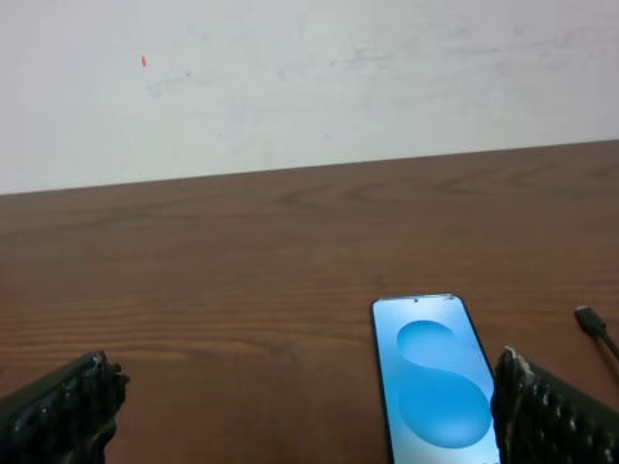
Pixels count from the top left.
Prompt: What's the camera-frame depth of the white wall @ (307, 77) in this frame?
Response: About 550 millimeters from the camera.

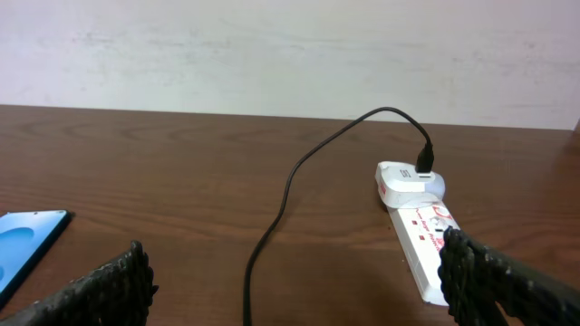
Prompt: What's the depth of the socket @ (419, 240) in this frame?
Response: About 289 millimeters from the camera.

